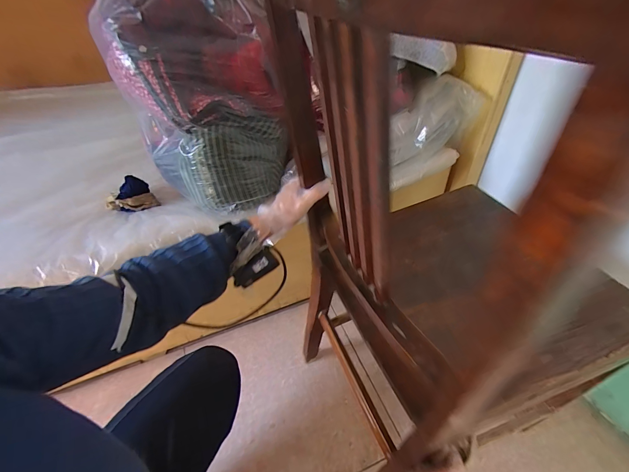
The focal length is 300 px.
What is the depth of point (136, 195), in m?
0.714
